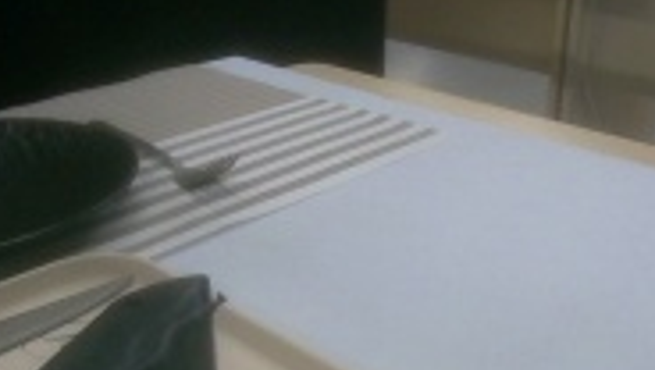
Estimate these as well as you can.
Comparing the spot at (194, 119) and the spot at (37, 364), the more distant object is the spot at (194, 119).
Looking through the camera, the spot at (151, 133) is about 57.4 cm away.
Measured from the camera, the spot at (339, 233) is 42.5 cm away.
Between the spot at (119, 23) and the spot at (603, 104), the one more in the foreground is the spot at (119, 23).
